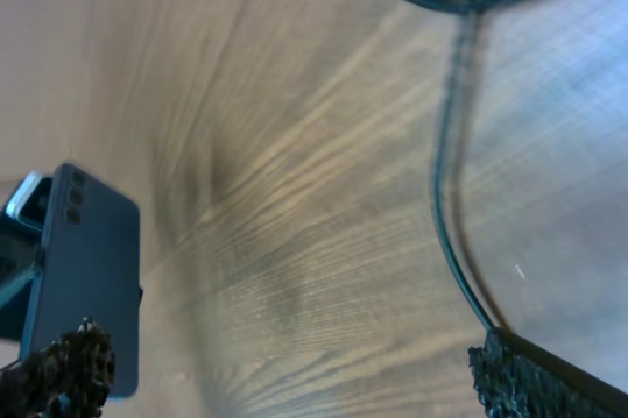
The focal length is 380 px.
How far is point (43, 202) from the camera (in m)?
0.295
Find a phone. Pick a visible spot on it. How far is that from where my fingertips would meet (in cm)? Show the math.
Where the fingertips would meet: pixel (299, 345), depth: about 9.5 cm
Phone: pixel (28, 202), depth: about 28.9 cm
Forward = object depth - fingertip depth = 28.9 - 9.5 = 19.4 cm
Right of the fingertips: about -21.0 cm
Down from the fingertips: about -3.9 cm
Total distance = sqrt(forward^2 + right^2 + down^2) = sqrt(19.4^2 + (-21.0)^2 + (-3.9)^2) = 28.9 cm
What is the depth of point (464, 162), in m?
0.185
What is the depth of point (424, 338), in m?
0.222
